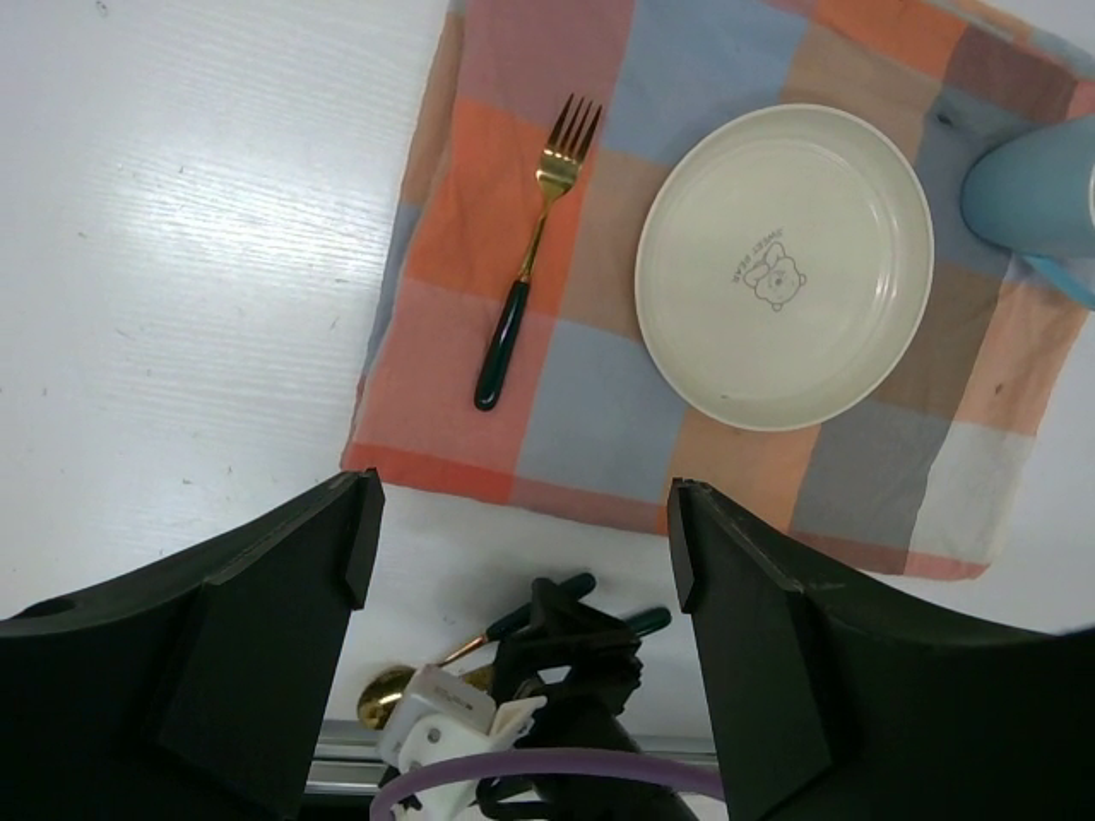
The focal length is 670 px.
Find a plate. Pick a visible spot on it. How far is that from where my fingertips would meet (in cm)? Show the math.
Where the fingertips would meet: pixel (520, 492), depth ≈ 14.9 cm
Plate: pixel (789, 243), depth ≈ 42.9 cm
Ahead = object depth - fingertip depth = 42.9 - 14.9 = 28.0 cm
Right of the fingertips ≈ 16.1 cm
Down from the fingertips ≈ -12.8 cm
Total distance = √(ahead² + right² + down²) = √(28.0² + 16.1² + (-12.8)²) = 34.7 cm
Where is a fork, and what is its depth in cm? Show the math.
Location: (565, 153)
Edge pixels: (474, 402), (583, 99)
Size in the image = √((583 - 474)² + (402 - 99)²) = 322 px
True size ≈ 18.7 cm
Depth = focal length · true size / size in the image = 670 · 18.7 / 322 = 38.9 cm
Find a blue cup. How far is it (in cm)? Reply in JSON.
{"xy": [1029, 195], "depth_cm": 39.0}
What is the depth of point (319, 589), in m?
0.121
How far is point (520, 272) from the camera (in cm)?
40.4
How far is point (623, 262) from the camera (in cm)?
41.4
